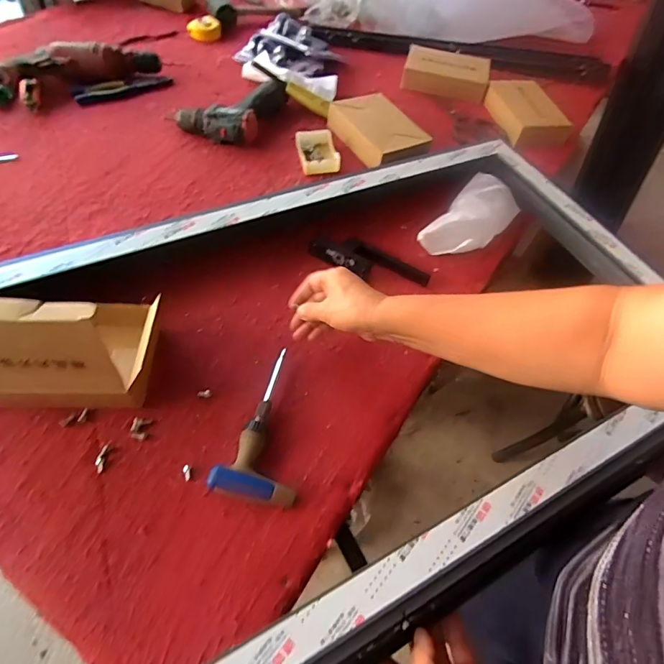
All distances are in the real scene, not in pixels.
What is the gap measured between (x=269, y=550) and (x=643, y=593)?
32.0cm

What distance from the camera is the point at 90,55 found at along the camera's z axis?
0.851 m

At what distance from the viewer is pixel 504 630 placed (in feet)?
2.500

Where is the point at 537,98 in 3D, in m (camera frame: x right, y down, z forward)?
(0.449, -0.511, 0.922)

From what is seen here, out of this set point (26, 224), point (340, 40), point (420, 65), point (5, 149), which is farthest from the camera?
point (340, 40)

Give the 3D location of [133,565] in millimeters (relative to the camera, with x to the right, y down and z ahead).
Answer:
(-190, 224, 403)

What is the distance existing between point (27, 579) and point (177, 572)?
0.134 m

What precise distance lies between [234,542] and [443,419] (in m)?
1.045

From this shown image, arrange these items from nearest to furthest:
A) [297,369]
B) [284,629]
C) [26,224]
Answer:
[284,629], [297,369], [26,224]

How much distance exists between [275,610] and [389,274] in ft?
1.450

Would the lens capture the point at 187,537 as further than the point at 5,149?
No

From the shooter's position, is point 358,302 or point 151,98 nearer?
point 358,302

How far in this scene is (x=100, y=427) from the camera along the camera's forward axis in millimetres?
475

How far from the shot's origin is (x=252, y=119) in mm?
760

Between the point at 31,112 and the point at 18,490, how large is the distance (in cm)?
71.7

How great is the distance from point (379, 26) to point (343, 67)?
25.9cm

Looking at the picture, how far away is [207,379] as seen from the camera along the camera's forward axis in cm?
51.9

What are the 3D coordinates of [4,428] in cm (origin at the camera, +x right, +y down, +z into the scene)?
(-36.1, 10.7, 46.4)

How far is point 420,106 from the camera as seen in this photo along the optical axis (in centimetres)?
98.3

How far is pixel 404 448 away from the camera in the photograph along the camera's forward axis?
1.323m

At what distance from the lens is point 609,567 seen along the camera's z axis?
0.221 meters

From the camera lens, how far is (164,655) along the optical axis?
0.367 m

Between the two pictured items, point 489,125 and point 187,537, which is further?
point 489,125
